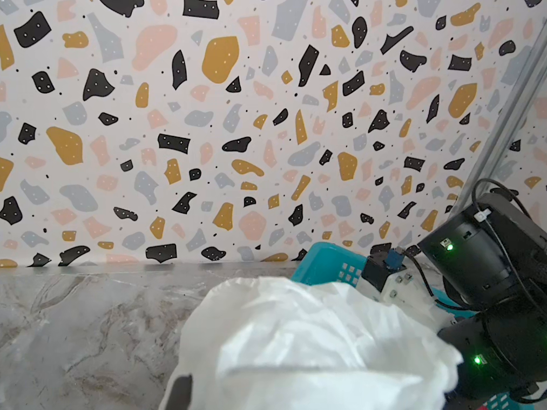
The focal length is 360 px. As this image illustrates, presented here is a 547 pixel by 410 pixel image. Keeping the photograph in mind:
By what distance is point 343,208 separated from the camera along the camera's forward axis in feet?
2.561

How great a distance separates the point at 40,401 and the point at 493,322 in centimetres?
43.0

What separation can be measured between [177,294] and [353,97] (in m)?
0.433

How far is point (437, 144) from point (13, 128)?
2.522 feet

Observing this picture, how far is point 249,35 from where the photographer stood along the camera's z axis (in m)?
0.533

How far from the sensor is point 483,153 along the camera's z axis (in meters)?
0.877

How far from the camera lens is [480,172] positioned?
88.5 centimetres

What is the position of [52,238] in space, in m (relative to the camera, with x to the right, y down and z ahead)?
(-0.351, 0.051, 0.523)

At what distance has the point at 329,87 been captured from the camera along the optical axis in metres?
0.636

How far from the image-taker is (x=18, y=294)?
0.450 meters

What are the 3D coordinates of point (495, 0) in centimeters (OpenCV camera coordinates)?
(36.9, -33.0, 70.8)

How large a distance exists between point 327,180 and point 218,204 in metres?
0.219

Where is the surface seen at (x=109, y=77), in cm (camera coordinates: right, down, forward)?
(-22.6, -16.4, 46.2)

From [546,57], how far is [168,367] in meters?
0.846

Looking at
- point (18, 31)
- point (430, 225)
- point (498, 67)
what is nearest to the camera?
point (18, 31)

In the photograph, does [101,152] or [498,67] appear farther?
[498,67]

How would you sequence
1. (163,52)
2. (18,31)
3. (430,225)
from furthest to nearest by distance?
(430,225) > (163,52) > (18,31)

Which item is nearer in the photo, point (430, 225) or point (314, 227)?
point (314, 227)

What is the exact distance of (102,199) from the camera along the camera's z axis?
1.759 feet

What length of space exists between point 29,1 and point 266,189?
1.474 ft

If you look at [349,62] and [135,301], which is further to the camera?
[349,62]

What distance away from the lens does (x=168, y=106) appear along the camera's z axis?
20.53 inches

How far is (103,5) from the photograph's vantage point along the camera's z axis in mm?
422
